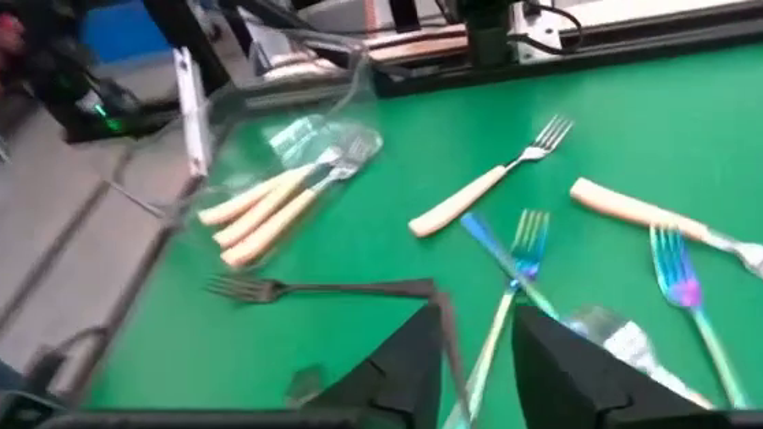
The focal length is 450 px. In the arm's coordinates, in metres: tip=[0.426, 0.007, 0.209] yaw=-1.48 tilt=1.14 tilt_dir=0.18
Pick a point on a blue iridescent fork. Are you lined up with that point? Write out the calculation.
Blue iridescent fork: pixel (676, 272)
Going straight down, the gripper lands: below the image
Offset right in the image ~ 0.143 m
Offset up in the image ~ 0.161 m
Image right, in the arm's axes = (cos(yaw), sin(yaw)) = (cos(-1.48), sin(-1.48)) = (0.091, -0.996)
Image up, in the arm's axes = (-sin(yaw), cos(yaw)) = (0.996, 0.091)
Move = offset right * image right + offset up * image up = 0.143 * (0.091, -0.996) + 0.161 * (0.996, 0.091) = (0.173, -0.128) m
Goal = tip + move = (0.426, 0.007) + (0.173, -0.128) = (0.599, -0.121) m
Distance to move = sqrt(0.173**2 + (-0.128)**2) = 0.215 m
Lined up (within 0.02 m)? 0.215 >= 0.02, so no
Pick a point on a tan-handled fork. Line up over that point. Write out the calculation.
Tan-handled fork: pixel (435, 219)
Going straight down, the gripper lands: below the image
Offset right in the image ~ -0.041 m
Offset up in the image ~ 0.242 m
Image right, in the arm's axes = (cos(yaw), sin(yaw)) = (cos(-1.48), sin(-1.48)) = (0.091, -0.996)
Image up, in the arm's axes = (-sin(yaw), cos(yaw)) = (0.996, 0.091)
Move = offset right * image right + offset up * image up = -0.041 * (0.091, -0.996) + 0.242 * (0.996, 0.091) = (0.237, 0.063) m
Goal = tip + move = (0.426, 0.007) + (0.237, 0.063) = (0.663, 0.070) m
Distance to move = sqrt(0.237**2 + 0.063**2) = 0.245 m
Lined up already (within 0.02 m)? 0.245 >= 0.02, so no
